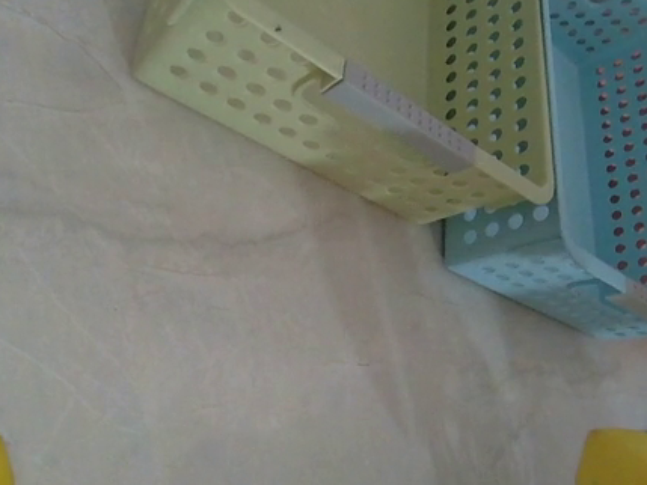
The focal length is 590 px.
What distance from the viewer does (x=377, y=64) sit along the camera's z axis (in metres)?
0.372

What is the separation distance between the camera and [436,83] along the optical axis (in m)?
0.395

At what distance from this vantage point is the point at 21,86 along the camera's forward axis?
0.223 meters

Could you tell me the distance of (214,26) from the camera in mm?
213

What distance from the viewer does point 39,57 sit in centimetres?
23.0

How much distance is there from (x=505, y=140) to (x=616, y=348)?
0.250m

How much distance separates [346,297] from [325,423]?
65 millimetres

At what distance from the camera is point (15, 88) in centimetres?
22.1

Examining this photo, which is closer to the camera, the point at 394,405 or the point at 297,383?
the point at 297,383

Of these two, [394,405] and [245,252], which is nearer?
[245,252]

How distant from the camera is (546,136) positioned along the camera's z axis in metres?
0.319

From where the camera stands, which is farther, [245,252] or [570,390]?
[570,390]

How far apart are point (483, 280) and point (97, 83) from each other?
25.0 cm

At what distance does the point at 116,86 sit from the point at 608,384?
1.364ft

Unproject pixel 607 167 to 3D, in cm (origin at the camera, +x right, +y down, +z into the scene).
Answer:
(24.1, -6.4, 51.6)

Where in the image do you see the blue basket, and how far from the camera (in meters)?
(537, 267), 0.336 meters

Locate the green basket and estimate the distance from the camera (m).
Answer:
(266, 85), 0.243 m

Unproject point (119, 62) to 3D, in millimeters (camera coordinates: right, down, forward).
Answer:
(-89, -79, 254)

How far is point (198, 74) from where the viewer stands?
0.802 feet
